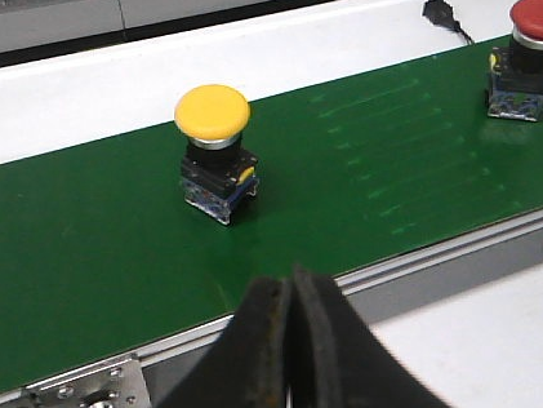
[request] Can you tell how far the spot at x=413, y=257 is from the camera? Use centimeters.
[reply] 36cm
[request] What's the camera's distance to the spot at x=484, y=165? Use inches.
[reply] 15in
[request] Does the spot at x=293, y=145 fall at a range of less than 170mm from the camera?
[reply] no
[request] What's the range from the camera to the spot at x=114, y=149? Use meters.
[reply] 0.40m
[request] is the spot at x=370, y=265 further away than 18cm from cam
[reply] yes
